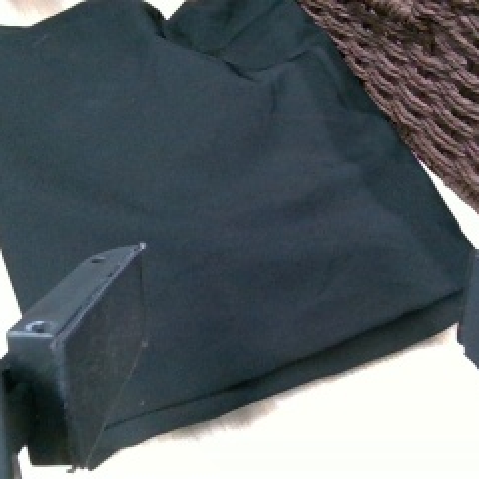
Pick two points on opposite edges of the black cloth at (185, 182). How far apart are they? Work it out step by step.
Physical size ≈ 20.0 cm
Edge pixels: (2, 251), (378, 111)
Size in the image = sqrt((378 - 2)^2 + (251 - 111)^2) = 401 px
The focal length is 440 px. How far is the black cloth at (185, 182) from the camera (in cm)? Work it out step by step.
Distance from the camera = focal length * physical size / size in the image = 440 * 20.0 / 401 = 21.9 cm
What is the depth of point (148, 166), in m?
0.205
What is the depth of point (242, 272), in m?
0.180
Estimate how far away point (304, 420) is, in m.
0.173
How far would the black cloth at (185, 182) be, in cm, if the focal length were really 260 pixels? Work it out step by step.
Distance from the camera = focal length * physical size / size in the image = 260 * 20.0 / 401 = 13.0 cm
